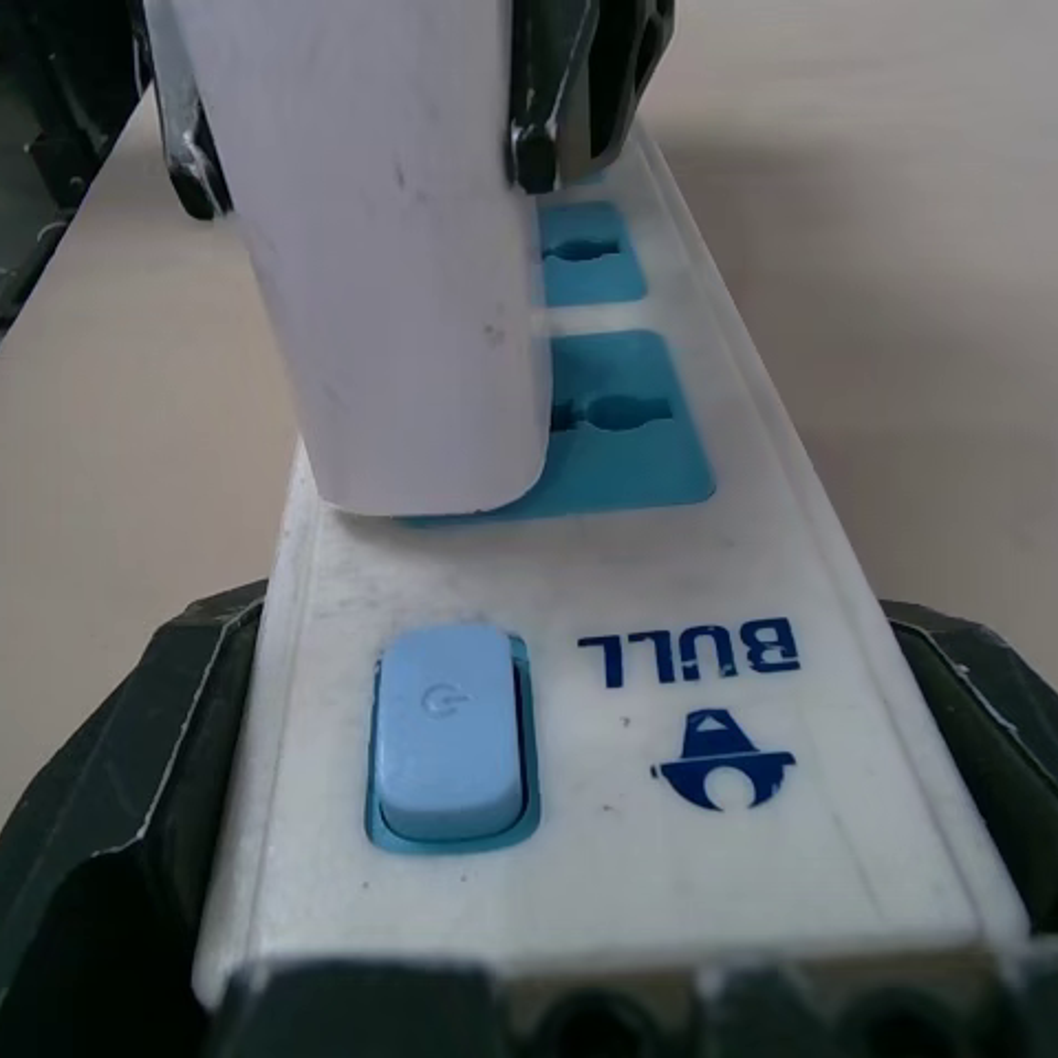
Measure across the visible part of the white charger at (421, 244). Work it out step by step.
Physical size ≈ 2.6 cm
Edges: (251, 264), (536, 232)
Size in pixels = √((536 - 251)² + (264 - 232)²) = 287 px
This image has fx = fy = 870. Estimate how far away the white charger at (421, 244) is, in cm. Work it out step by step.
Depth = focal length · physical size / size in pixels = 870 · 2.6 / 287 = 7.9 cm
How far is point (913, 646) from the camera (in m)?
0.078
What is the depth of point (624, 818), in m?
0.064
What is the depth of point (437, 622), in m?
0.079
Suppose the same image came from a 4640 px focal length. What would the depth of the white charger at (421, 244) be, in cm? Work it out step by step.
Depth = focal length · physical size / size in pixels = 4640 · 2.6 / 287 = 42.0 cm
